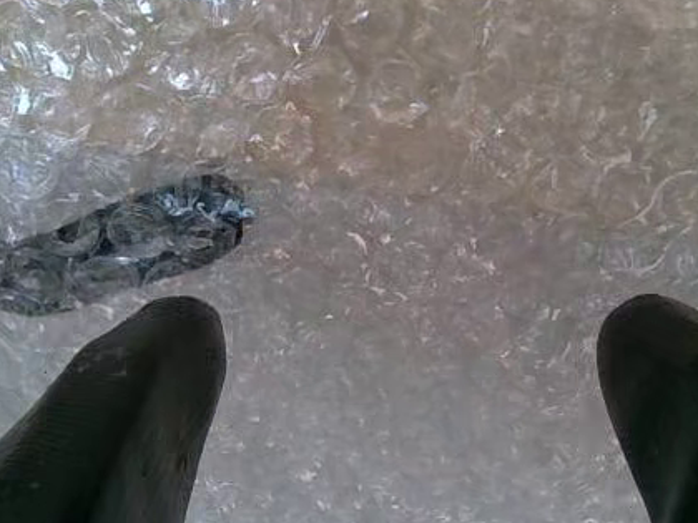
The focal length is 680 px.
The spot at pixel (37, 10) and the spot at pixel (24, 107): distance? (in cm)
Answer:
1.7 centimeters.
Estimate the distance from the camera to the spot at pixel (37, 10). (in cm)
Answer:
11.0 centimeters.
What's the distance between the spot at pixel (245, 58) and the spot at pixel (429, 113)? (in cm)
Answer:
3.1 centimeters.
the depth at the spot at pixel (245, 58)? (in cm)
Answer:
11.1 centimeters.
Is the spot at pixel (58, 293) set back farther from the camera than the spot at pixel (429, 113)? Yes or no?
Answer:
Yes.
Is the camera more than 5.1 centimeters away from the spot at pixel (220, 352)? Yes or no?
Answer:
Yes.
